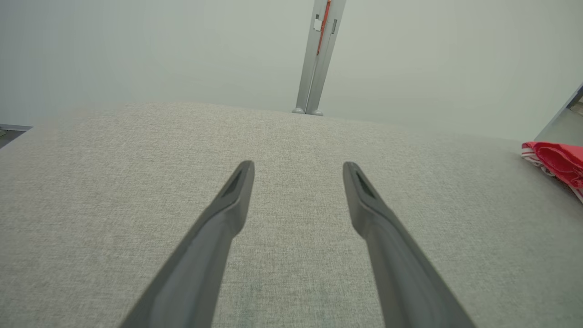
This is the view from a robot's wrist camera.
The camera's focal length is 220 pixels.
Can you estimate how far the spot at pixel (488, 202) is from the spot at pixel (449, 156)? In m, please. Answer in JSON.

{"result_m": 0.101}

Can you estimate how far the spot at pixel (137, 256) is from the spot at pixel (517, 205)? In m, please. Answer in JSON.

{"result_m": 0.423}

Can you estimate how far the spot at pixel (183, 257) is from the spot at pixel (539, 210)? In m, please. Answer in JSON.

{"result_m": 0.417}

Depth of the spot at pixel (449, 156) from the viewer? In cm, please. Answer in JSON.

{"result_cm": 35.0}

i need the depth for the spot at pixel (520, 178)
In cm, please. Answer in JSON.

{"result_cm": 33.5}

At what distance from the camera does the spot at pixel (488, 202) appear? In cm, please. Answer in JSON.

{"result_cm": 26.8}

